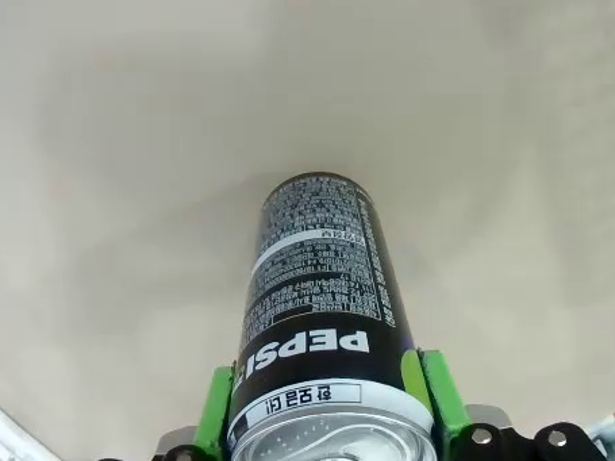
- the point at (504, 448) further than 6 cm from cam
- Yes.
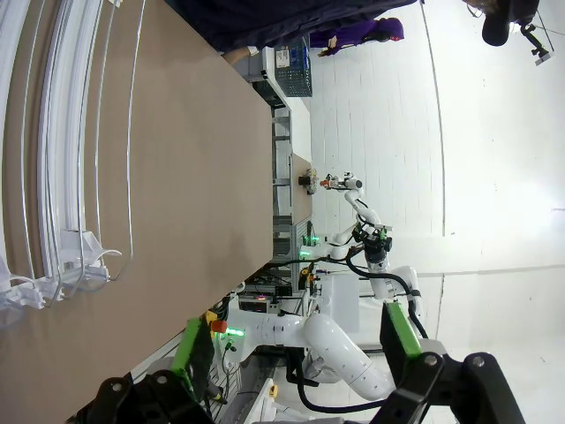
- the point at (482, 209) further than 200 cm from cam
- Yes.
